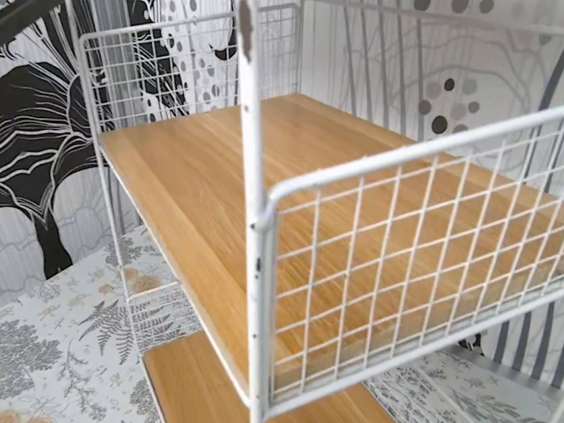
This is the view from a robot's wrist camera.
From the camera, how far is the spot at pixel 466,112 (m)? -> 0.46 m.
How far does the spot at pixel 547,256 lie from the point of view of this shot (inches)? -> 8 in.
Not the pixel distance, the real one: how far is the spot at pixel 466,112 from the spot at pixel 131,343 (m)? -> 0.41 m.
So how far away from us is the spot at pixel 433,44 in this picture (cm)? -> 46 cm.
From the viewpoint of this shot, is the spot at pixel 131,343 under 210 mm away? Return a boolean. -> False
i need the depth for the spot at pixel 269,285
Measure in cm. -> 12 cm.
